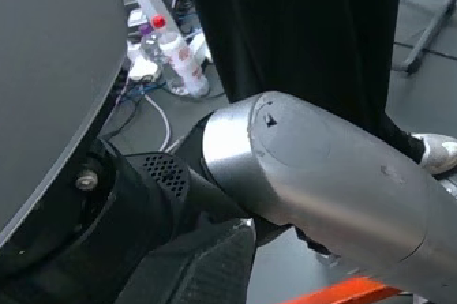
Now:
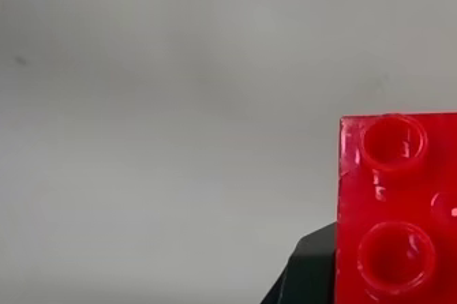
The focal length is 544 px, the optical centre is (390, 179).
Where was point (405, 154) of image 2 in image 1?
out of view
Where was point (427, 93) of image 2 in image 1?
out of view
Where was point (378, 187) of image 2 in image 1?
out of view
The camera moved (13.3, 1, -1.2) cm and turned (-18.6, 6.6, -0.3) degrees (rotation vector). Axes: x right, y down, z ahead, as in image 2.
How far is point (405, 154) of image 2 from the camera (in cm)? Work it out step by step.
Match in image 1: out of view, so can't triangulate
Depth ≈ 7.4 cm
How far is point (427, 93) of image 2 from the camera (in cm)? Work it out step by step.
Match in image 1: out of view, so can't triangulate
Depth ≈ 11.7 cm
